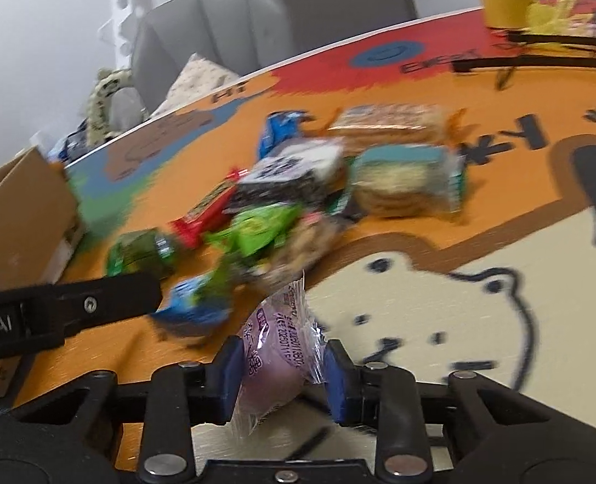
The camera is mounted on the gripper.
Operator: Need to know how much deeper the point at (x=204, y=358) is than the point at (x=56, y=416). Reply in plain English.
Robot: Just about 0.4 feet.
Operator: In this picture, how far from the camera is the point at (x=68, y=7)? Reply in plain English.
Robot: I'd say 5.0 feet.
Operator: How long would a straight line from the point at (x=16, y=85) to the point at (x=99, y=81) be? Reply in plain English.
Robot: Roughly 2.4 feet in a straight line.
Operator: Which is nearest the camera out of the point at (x=99, y=81) and the point at (x=253, y=218)? Reply in plain English.
Robot: The point at (x=253, y=218).
Operator: Please report the distance between the lens and the point at (x=16, y=85). Reply in plain English.
Robot: 5.5 feet.
Operator: I'd like the distance from the camera to the point at (x=40, y=109). Reply in plain English.
Robot: The depth is 5.9 feet.
Operator: Can you measure the point at (x=56, y=416) to the point at (x=68, y=7)? Reply in plain English.
Robot: It comes to 7.0 feet.
Operator: Please compute the straight-line distance between the point at (x=40, y=109) and the point at (x=253, y=218). Reply in plain English.
Robot: Around 7.2 feet.
